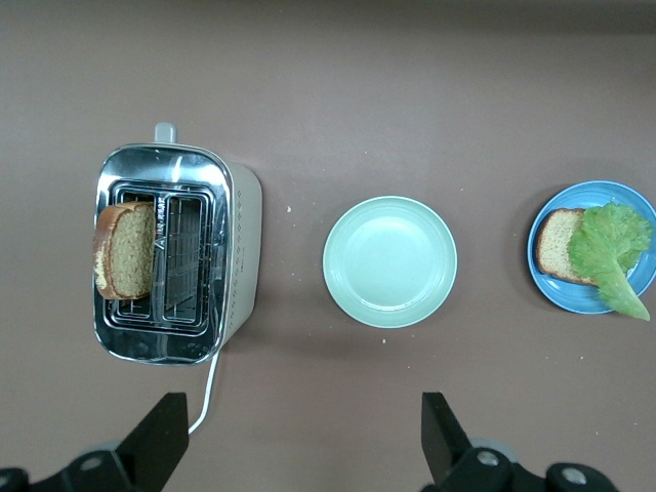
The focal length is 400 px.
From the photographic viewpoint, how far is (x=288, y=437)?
0.649m

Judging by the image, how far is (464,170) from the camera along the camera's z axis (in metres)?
0.597

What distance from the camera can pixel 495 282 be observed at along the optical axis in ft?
2.014

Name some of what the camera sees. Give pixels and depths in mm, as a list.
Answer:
- blue plate (590, 297): 599 mm
- toaster (180, 256): 461 mm
- mint-green plate (390, 262): 607 mm

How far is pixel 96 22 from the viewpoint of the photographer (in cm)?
58.7

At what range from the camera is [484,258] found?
0.610 meters

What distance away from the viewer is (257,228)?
579 millimetres

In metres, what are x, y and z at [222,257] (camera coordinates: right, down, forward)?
(-0.119, 0.008, 0.436)

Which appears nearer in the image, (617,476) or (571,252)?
(571,252)

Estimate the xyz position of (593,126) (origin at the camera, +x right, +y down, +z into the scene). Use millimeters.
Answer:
(391, -185, 586)

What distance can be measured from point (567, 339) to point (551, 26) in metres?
0.473

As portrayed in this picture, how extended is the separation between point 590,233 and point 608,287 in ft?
0.271

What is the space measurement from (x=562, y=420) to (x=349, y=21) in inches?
27.74

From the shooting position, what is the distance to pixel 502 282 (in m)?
0.614

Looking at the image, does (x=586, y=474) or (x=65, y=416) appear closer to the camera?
(x=586, y=474)

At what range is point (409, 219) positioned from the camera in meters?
0.596

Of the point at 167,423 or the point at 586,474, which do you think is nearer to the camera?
the point at 586,474

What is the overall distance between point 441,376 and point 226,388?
348 millimetres
